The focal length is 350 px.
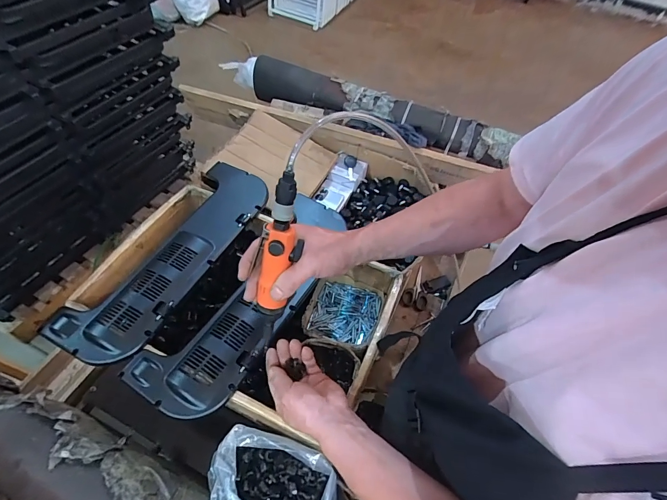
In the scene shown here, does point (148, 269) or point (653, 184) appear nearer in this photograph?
point (653, 184)

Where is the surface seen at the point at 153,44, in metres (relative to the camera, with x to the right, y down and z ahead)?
(-0.733, -0.838, 1.440)

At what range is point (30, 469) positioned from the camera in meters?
0.468

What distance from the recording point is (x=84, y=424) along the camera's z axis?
0.532m

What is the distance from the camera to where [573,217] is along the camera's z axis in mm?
292

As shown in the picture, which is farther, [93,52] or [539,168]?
[93,52]

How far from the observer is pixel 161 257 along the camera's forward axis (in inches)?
26.14

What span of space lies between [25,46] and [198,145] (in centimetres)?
102.7

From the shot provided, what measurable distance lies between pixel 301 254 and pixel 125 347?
13.77 inches

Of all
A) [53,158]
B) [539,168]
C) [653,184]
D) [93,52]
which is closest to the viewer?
[653,184]

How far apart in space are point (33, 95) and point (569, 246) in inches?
55.47

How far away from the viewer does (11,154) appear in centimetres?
112.7

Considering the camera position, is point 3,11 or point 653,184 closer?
point 653,184

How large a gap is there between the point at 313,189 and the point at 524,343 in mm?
713

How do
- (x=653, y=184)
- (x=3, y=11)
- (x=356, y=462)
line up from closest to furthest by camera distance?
(x=653, y=184)
(x=356, y=462)
(x=3, y=11)

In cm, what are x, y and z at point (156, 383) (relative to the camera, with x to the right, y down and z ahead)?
(-27.4, 20.6, 54.5)

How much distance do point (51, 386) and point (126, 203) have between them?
1.266 meters

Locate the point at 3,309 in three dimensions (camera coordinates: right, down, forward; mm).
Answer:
(-1245, 226, 1333)

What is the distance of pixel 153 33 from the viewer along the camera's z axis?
1.400m

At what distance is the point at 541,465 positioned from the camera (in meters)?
0.242

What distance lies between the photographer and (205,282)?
0.776 m

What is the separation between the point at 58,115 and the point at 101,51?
16.22 inches

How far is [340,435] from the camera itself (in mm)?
457
